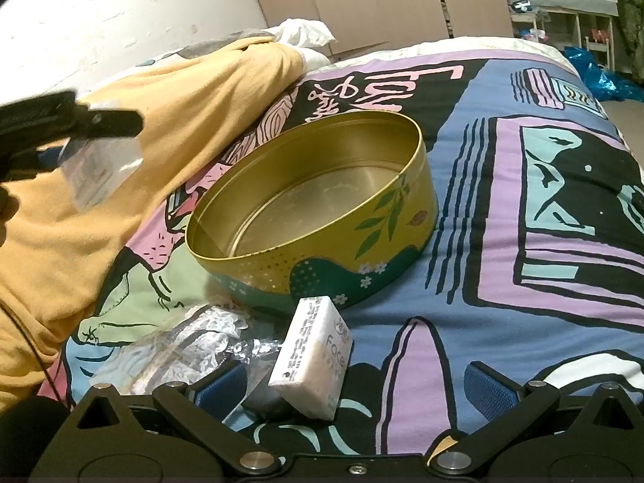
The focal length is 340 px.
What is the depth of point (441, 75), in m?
0.595
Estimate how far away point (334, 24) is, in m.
1.752
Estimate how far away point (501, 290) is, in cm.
25.1
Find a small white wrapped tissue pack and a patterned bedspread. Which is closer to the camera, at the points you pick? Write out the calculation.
Small white wrapped tissue pack: pixel (314, 358), depth ≈ 20.5 cm
Patterned bedspread: pixel (561, 250), depth ≈ 25.5 cm
Depths: 20.5 < 25.5
Closer to the camera: small white wrapped tissue pack
